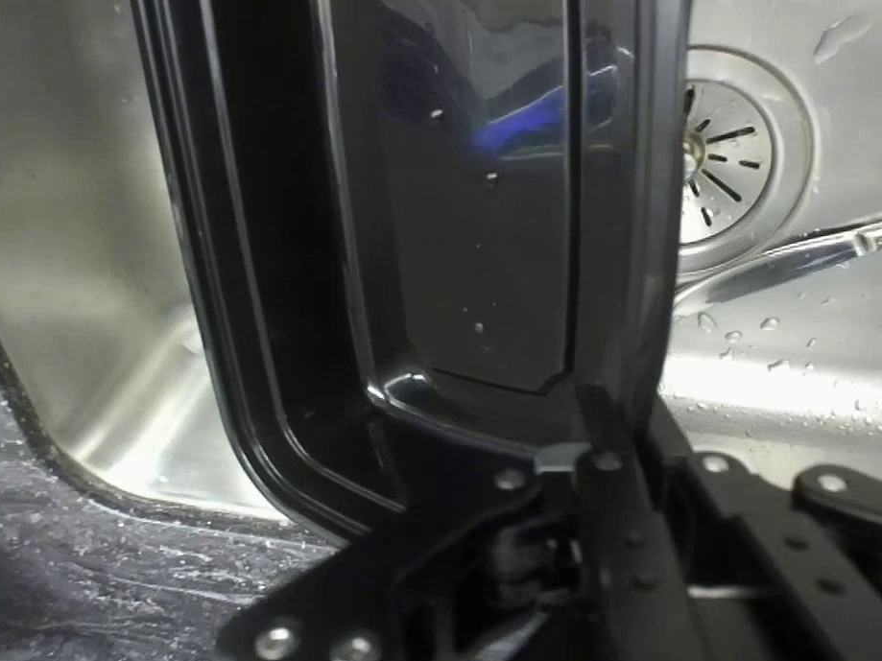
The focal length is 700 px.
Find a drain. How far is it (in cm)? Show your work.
Position in the image: (726, 142)
Edges: (726, 230), (730, 88)
Size in the image = sqrt((730 - 726)**2 + (230 - 88)**2) = 142 px
Real size ~ 6.8 cm
Depth = focal length * real size / size in the image = 700 * 6.8 / 142 = 33.5 cm
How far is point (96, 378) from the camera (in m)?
0.36
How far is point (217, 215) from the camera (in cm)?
18.6
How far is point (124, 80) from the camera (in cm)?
33.5
